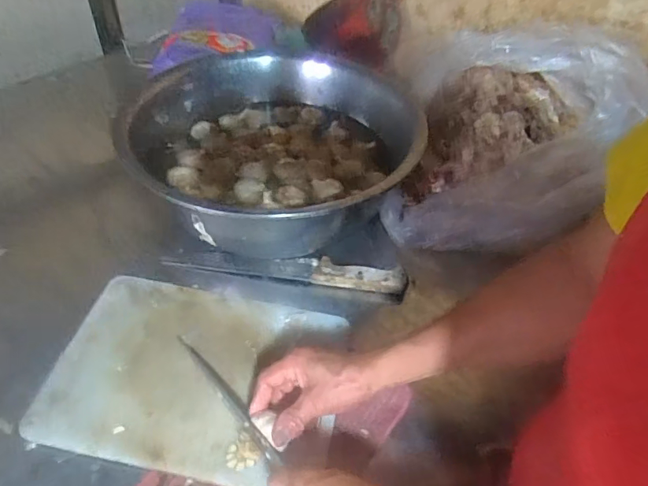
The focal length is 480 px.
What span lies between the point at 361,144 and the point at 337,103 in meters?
0.11

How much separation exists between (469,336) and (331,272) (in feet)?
0.88

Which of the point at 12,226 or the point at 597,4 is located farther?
the point at 597,4

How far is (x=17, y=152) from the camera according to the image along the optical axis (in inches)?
33.99

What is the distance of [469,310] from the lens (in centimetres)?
45.8

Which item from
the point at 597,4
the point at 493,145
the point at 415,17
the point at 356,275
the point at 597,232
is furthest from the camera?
the point at 415,17

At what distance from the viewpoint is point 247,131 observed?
0.84 metres

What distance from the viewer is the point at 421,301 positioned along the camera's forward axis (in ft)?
2.25

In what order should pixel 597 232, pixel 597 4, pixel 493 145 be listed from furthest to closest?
pixel 597 4, pixel 493 145, pixel 597 232

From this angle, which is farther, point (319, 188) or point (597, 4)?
point (597, 4)

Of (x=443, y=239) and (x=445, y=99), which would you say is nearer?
(x=443, y=239)

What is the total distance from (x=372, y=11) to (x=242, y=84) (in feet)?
1.27

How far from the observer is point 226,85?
86.6 cm

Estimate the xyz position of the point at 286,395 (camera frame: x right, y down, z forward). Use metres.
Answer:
(-0.043, 0.174, 0.540)

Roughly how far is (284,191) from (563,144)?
424 millimetres

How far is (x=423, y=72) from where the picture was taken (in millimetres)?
802

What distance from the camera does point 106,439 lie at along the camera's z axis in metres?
0.52

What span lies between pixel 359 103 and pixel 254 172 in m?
0.24

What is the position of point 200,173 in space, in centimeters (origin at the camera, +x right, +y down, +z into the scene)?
(-19.4, -10.8, 74.9)

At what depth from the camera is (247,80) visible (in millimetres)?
880

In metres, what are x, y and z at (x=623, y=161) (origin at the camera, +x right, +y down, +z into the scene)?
(0.240, -0.065, 0.393)

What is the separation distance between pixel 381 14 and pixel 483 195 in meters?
0.58

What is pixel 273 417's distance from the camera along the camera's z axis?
500mm
